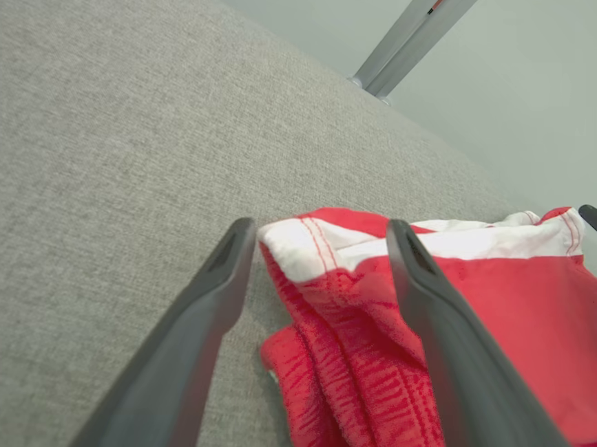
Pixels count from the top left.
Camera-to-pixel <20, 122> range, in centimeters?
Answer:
12.3 cm or so.
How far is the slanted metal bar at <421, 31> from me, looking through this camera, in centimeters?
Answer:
It's about 50.9 cm away.
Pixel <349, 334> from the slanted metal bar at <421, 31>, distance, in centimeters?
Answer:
About 55.1 cm, straight-line.
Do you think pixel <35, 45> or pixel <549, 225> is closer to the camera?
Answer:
Pixel <35, 45> is closest.
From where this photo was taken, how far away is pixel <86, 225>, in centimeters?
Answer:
About 11.7 cm from the camera.
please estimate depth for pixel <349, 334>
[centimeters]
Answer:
Roughly 11.5 cm from the viewpoint.
